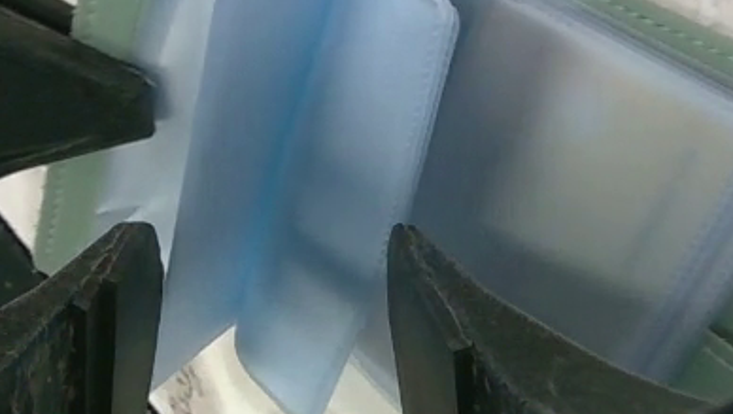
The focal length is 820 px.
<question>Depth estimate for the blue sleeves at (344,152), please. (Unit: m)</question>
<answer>0.153</answer>
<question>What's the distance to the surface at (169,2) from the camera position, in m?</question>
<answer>0.147</answer>
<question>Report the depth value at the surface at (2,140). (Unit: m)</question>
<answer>0.153</answer>
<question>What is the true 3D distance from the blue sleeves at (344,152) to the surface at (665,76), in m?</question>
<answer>0.057</answer>
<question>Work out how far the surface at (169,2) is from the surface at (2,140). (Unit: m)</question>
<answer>0.043</answer>
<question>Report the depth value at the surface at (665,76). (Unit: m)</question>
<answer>0.142</answer>
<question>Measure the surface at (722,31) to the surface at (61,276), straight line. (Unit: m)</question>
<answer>0.115</answer>
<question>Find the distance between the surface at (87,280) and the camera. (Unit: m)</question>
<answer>0.109</answer>
